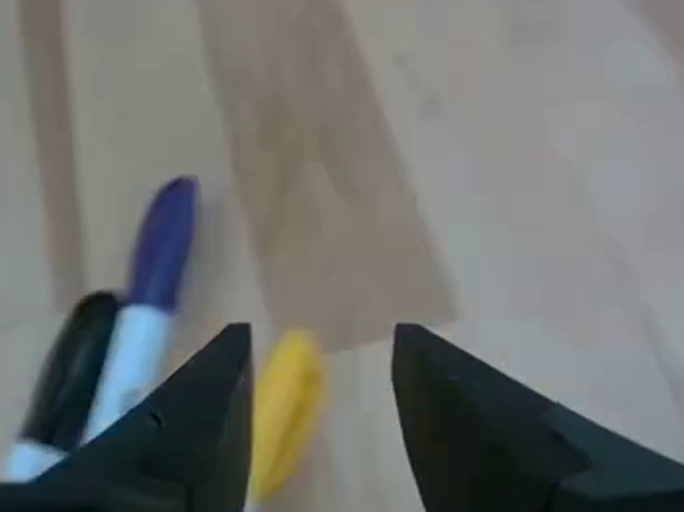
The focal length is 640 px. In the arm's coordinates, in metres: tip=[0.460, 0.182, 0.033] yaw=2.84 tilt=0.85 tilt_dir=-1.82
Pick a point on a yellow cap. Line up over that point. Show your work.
Yellow cap: pixel (284, 411)
Going straight down, the gripper lands at: (320, 400)
Gap right in the image ≈ -0.008 m
Gap up in the image ≈ -0.005 m
Image right, in the arm's axes = (cos(yaw), sin(yaw)) = (cos(2.84), sin(2.84)) = (-0.955, 0.297)
Image up, in the arm's axes = (-sin(yaw), cos(yaw)) = (-0.297, -0.955)
Move = gap right × image right + gap up × image up = -0.008 × (-0.955, 0.297) + (-0.005) × (-0.297, -0.955) = (0.009, 0.002) m
Goal = tip + move = (0.460, 0.182) + (0.009, 0.002) = (0.469, 0.184) m
Distance to move = √(0.009² + 0.002²) = 0.009 m
Lined up to begin with (within 0.02 m)? 0.009 < 0.02, so yes
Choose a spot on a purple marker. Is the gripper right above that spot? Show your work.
Purple marker: pixel (163, 251)
Going straight down, the gripper lands at: (320, 400)
Gap right in the image ≈ -0.038 m
Gap up in the image ≈ 0.035 m
Image right, in the arm's axes = (cos(yaw), sin(yaw)) = (cos(2.84), sin(2.84)) = (-0.955, 0.297)
Image up, in the arm's axes = (-sin(yaw), cos(yaw)) = (-0.297, -0.955)
Move = gap right × image right + gap up × image up = -0.038 × (-0.955, 0.297) + 0.035 × (-0.297, -0.955) = (0.026, -0.045) m
Goal = tip + move = (0.460, 0.182) + (0.026, -0.045) = (0.486, 0.137) m
Distance to move = √(0.026² + (-0.045)²) = 0.052 m
Lined up (within 0.02 m)? 0.052 ≥ 0.02, so no
